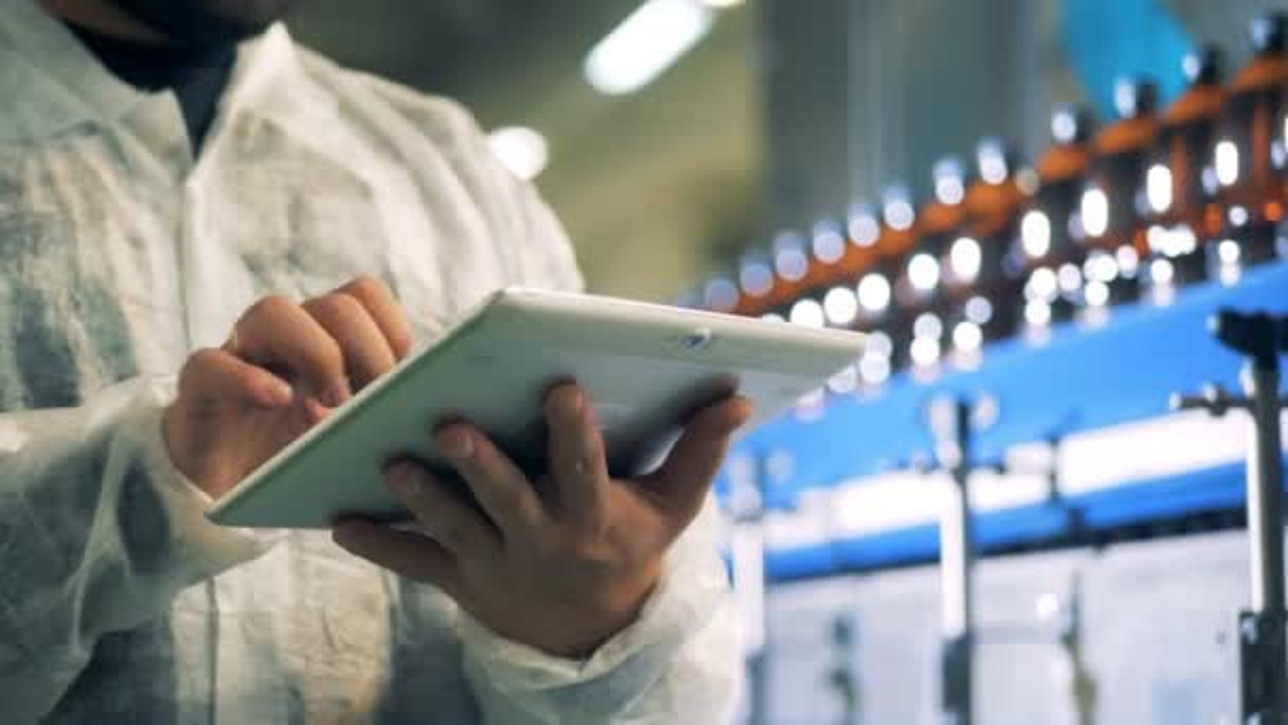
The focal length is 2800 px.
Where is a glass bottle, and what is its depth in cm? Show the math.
Position in the image: (1185, 181)
Edge pixels: (1164, 302), (1204, 47)
Size in pixels = √((1204 - 1164)² + (302 - 47)²) = 258 px
Actual size ≈ 19.0 cm
Distance = focal length · actual size / size in pixels = 2800 · 19.0 / 258 = 206.2 cm
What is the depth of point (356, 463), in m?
1.144
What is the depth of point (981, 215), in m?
2.456
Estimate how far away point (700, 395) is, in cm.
117.1
